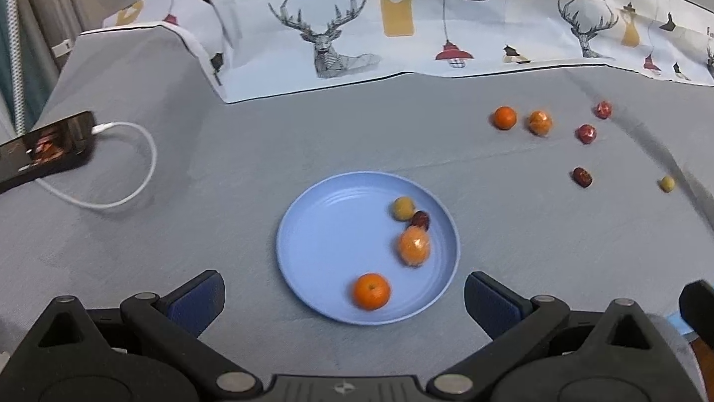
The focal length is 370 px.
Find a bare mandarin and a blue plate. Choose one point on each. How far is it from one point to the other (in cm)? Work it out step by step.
Bare mandarin: at (370, 291), depth ≈ 34.7 cm
Blue plate: at (327, 231), depth ≈ 42.4 cm
Gap across the image ≈ 6.7 cm
Depth gap = 42.4 - 34.7 = 7.7 cm
Total distance = √(gap across the image² + depth gap²) = √(6.7² + 7.7²) = 10.2 cm
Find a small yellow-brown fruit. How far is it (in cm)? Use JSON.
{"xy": [402, 209], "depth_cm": 42.8}
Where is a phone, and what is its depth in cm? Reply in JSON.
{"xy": [39, 150], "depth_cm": 28.3}
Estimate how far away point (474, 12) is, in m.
0.669
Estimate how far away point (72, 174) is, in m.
0.288
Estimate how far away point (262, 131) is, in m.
0.551
